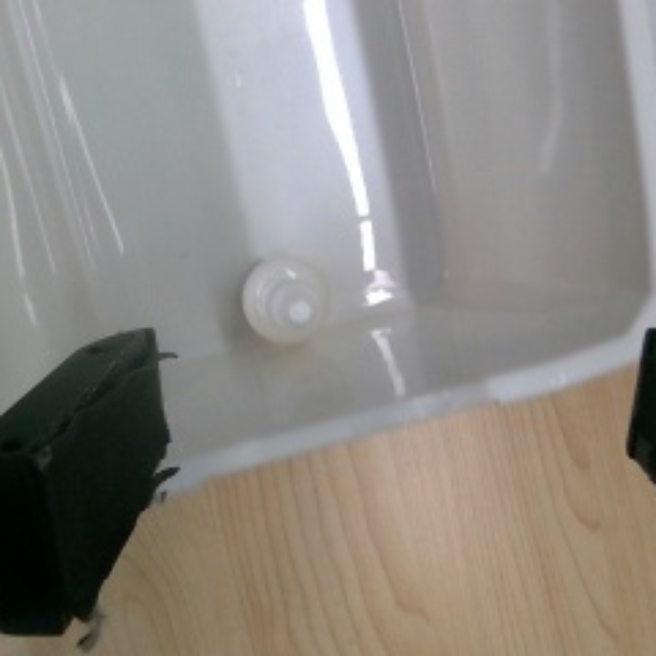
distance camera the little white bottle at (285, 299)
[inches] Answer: ~9.7 in
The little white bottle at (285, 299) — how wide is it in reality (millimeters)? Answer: ~35 mm
